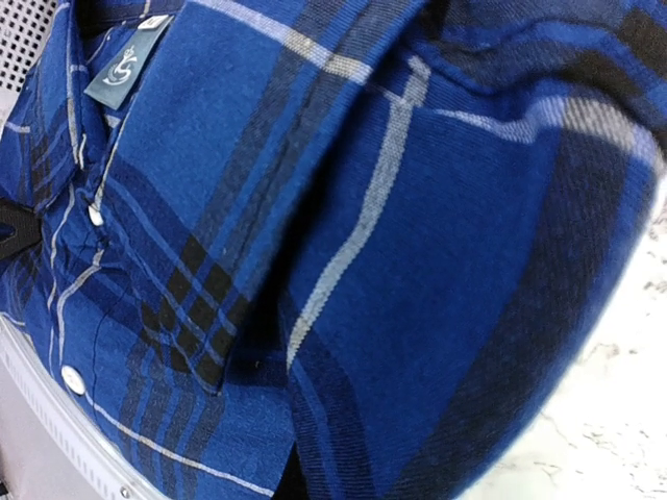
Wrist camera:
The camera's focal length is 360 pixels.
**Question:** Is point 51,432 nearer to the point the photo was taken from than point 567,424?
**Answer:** No.

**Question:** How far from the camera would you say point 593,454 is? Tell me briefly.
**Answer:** Around 0.100 m.

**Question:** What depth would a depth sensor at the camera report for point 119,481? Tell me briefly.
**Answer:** 0.208 m or so.

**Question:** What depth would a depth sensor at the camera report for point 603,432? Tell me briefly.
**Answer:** That's 0.099 m.

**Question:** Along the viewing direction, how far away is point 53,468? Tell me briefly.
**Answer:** The camera is 0.263 m from point 53,468.

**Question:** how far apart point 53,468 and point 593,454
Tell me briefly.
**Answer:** Straight line: 0.466 m.

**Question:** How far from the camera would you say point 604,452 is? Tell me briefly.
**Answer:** Point 604,452 sits about 0.098 m away.

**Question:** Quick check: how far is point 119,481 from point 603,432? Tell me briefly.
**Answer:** ~0.314 m

